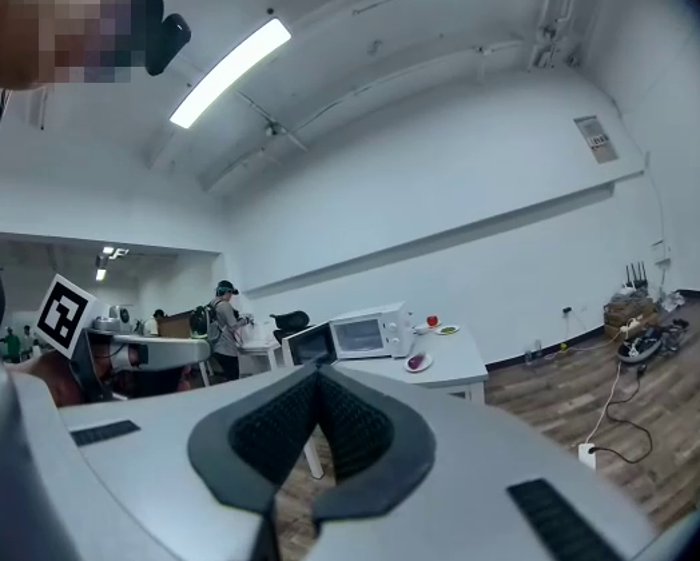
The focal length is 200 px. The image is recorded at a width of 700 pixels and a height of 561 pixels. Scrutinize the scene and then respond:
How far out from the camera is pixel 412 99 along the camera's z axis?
1799mm

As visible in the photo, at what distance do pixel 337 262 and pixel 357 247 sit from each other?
0.28 meters

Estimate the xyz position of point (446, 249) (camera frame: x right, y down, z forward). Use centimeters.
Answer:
(96.9, -30.2, 193.3)

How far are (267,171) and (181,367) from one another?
3.09m

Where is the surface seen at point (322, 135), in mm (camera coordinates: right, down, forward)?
(-308, -1855, 2205)

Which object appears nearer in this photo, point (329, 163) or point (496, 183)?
point (496, 183)

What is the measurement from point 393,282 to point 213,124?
2.78m

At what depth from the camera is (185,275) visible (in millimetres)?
3112

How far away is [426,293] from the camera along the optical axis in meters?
2.03

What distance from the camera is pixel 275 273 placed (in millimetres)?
2547

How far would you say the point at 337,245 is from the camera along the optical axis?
7.256ft

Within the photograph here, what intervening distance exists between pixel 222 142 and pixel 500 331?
3.87 m

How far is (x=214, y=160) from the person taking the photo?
2.20 meters

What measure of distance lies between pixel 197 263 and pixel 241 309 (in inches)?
49.24

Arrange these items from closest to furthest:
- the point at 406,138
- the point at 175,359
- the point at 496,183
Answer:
the point at 175,359 < the point at 496,183 < the point at 406,138

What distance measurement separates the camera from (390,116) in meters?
1.91

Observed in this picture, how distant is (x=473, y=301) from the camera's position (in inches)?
73.47

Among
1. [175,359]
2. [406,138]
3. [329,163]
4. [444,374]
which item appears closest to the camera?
[175,359]

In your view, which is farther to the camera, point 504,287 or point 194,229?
point 194,229

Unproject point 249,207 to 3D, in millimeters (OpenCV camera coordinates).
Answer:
(-1509, -1102, 2689)

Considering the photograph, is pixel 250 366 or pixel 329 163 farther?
pixel 250 366

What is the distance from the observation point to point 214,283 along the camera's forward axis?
2.79 metres

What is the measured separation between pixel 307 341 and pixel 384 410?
1008mm
